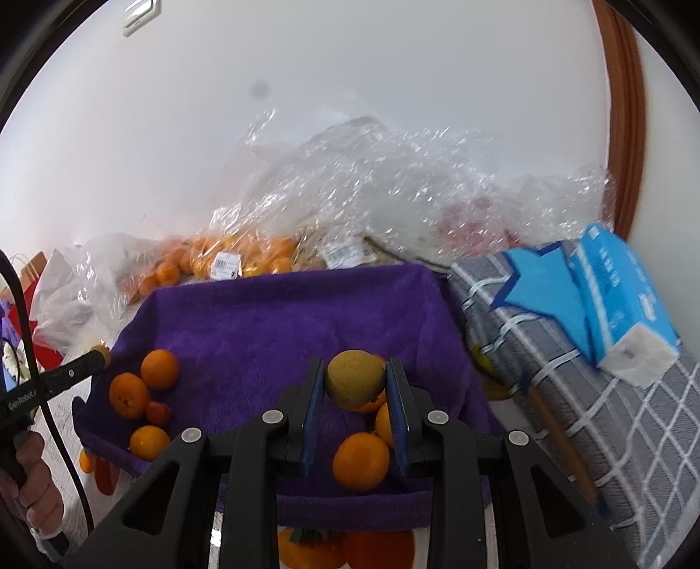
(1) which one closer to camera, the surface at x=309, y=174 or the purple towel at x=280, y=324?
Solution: the purple towel at x=280, y=324
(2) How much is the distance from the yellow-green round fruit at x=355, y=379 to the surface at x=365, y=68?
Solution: approximately 36.5 cm
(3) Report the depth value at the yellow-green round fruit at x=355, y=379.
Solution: approximately 10.5 cm
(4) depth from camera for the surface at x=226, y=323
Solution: approximately 26.3 cm
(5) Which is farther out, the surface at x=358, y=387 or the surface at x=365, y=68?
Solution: the surface at x=365, y=68
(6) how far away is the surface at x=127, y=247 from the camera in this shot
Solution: approximately 27.1 cm
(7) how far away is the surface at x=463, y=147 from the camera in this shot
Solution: approximately 30.3 cm
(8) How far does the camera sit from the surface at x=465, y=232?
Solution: approximately 29.4 cm
